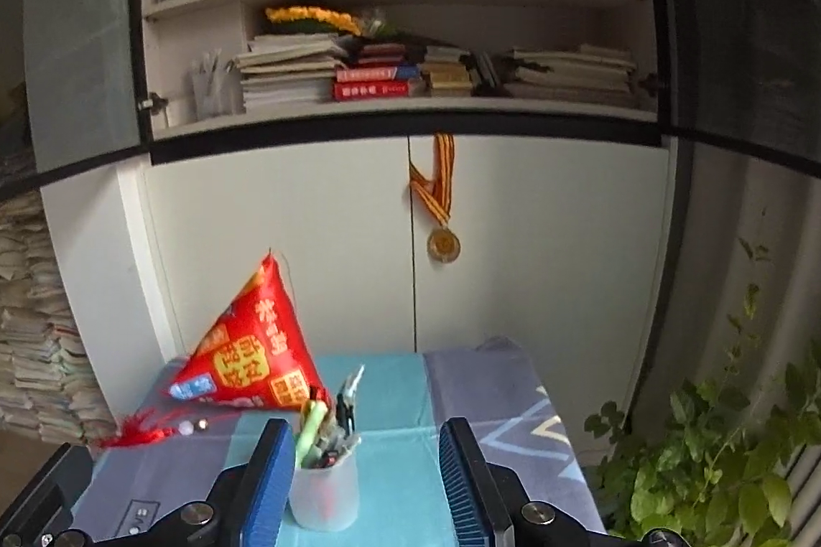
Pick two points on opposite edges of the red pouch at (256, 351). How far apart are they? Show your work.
Physical span ≈ 14.3 cm
Endpoints: (216, 321), (309, 392)
Apparent span = √((309 − 216)² + (392 − 321)²) = 117 px
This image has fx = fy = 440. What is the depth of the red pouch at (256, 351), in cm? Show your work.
Depth = focal length × physical span / apparent span = 440 × 14.3 / 117 = 53.8 cm
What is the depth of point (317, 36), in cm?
72.5
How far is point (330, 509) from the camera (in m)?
0.373
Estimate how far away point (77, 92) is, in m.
0.649
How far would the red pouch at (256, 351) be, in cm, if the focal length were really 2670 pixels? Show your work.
Depth = focal length × physical span / apparent span = 2670 × 14.3 / 117 = 326.3 cm
